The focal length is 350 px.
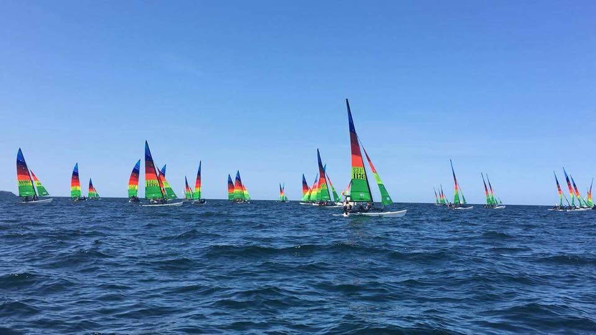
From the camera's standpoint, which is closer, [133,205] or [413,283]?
[413,283]

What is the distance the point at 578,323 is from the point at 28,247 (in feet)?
72.4

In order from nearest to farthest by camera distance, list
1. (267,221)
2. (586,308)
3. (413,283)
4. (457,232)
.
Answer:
(586,308), (413,283), (457,232), (267,221)

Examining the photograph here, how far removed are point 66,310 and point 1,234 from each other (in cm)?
1836

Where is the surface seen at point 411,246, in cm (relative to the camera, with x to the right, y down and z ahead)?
(648, 451, 1998)

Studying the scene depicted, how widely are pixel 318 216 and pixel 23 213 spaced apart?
37.3 metres

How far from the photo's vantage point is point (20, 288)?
10453mm

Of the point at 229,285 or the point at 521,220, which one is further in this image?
the point at 521,220

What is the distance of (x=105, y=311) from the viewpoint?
28.5 ft

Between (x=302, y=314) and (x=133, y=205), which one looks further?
(x=133, y=205)

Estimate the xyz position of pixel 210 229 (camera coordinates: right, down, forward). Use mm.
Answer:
(-6830, 4802, 27297)

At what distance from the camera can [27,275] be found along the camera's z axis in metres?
11.8

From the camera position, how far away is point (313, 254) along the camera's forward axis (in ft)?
56.5

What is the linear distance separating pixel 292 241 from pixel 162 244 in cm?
742

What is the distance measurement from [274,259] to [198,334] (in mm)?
8628

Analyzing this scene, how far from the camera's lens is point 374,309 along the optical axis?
920 cm

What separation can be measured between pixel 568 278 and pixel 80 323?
16295mm

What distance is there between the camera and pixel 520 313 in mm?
9188

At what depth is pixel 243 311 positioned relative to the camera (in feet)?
29.0

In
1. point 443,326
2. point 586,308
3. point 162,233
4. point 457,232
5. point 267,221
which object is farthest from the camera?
point 267,221

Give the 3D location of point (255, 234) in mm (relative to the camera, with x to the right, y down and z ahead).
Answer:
(-2958, 4685, 24422)

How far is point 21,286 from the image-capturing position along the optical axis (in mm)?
10633

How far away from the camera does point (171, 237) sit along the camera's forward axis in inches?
870
